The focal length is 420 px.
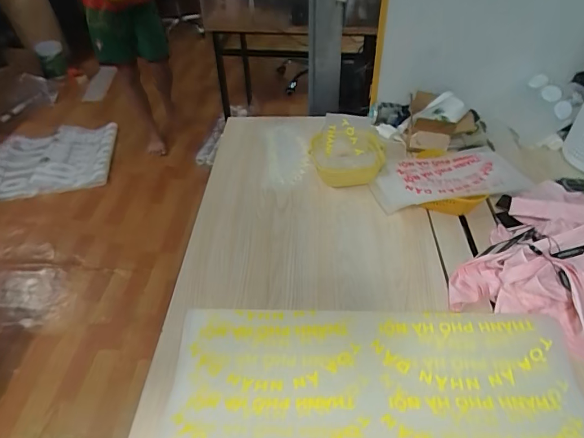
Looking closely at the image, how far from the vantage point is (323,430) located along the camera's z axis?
560 millimetres

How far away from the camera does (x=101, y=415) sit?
136.4cm

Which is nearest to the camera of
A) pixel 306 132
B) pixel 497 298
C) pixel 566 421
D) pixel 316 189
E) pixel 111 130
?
pixel 566 421

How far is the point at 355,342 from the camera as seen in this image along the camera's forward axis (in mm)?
656

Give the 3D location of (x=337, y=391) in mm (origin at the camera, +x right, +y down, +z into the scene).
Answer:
(67, 255, 612)

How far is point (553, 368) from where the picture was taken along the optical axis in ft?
2.06

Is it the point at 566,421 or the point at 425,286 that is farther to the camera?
the point at 425,286

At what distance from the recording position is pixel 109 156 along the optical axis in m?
2.28

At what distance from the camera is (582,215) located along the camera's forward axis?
779 millimetres

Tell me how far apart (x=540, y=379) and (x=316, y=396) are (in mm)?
336

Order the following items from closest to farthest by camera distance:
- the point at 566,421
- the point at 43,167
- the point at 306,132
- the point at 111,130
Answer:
the point at 566,421 < the point at 306,132 < the point at 43,167 < the point at 111,130

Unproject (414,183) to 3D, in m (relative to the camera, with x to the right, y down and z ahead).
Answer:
(0.264, -0.077, 0.897)

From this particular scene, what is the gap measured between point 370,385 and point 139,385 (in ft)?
3.57

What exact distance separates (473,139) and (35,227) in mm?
1878

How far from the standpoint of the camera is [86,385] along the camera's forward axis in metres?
1.44

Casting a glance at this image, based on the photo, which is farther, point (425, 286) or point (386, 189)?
point (386, 189)

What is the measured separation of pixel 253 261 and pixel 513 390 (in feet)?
1.67

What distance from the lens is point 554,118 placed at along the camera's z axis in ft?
3.48

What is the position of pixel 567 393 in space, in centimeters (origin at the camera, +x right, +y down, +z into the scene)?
(40.4, 25.6, 60.8)

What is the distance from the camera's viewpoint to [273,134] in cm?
119.0

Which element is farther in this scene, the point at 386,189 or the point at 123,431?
the point at 123,431

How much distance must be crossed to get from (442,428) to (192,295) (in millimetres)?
502

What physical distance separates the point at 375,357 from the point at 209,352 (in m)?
0.26
